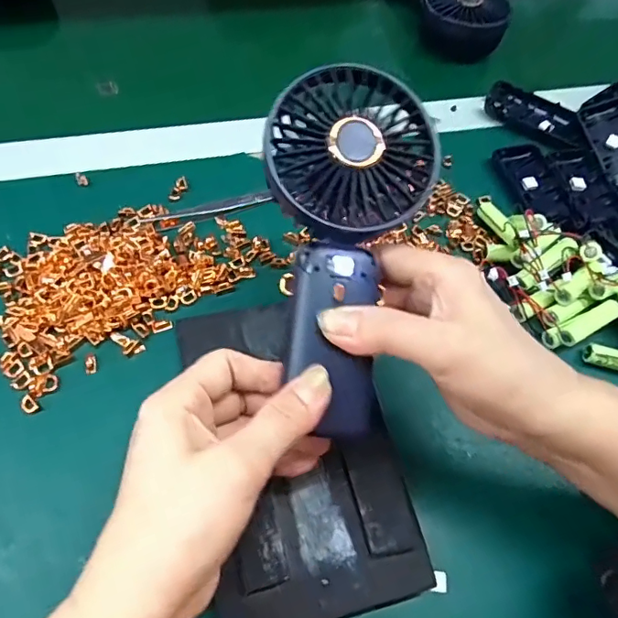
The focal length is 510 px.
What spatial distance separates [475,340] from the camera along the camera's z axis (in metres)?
0.228

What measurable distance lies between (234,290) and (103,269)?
92 mm

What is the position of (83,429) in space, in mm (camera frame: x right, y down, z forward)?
(-142, 76, 321)

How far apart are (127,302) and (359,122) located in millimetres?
198

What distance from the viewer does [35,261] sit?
36.4cm

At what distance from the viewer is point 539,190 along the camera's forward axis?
0.462 meters

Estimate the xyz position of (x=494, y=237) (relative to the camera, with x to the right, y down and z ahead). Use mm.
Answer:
(149, -57, 414)

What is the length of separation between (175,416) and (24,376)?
6.38 inches

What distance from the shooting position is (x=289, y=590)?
267 mm

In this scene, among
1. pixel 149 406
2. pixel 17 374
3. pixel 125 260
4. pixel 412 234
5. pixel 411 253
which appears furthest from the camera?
pixel 412 234

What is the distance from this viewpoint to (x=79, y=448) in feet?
1.035

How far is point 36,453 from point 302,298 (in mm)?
200

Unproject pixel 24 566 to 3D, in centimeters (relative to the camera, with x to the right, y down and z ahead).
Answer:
(-15.4, 13.9, 27.4)

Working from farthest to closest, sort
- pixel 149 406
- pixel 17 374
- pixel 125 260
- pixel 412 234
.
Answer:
pixel 412 234, pixel 125 260, pixel 17 374, pixel 149 406

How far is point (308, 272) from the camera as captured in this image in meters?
0.250

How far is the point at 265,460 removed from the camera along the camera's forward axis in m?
0.202

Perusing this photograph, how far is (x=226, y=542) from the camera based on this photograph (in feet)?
0.634

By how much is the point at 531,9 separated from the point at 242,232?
1.589 m

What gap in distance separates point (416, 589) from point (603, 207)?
35.8 centimetres

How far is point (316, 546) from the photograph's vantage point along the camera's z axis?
0.918ft

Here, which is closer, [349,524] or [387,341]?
[387,341]

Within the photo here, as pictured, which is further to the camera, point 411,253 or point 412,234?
point 412,234

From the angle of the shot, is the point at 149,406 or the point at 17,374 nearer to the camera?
the point at 149,406
